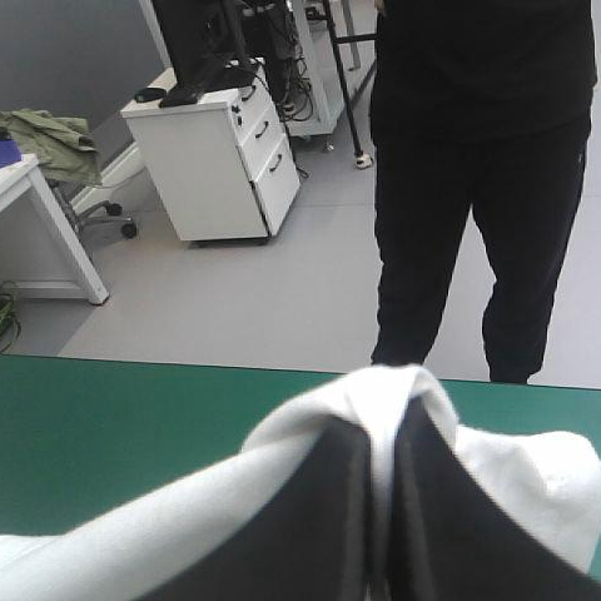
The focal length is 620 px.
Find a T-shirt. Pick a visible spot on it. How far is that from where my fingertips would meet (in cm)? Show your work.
Where the fingertips would meet: pixel (379, 433), depth ≈ 12.2 cm
T-shirt: pixel (470, 69), depth ≈ 87.4 cm
Ahead = object depth - fingertip depth = 87.4 - 12.2 = 75.2 cm
Right of the fingertips ≈ 13.6 cm
Down from the fingertips ≈ -31.6 cm
Distance = √(ahead² + right² + down²) = √(75.2² + 13.6² + (-31.6)²) = 82.7 cm
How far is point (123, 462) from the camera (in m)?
0.685
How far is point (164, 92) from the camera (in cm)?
217.2
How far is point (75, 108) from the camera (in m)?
3.127
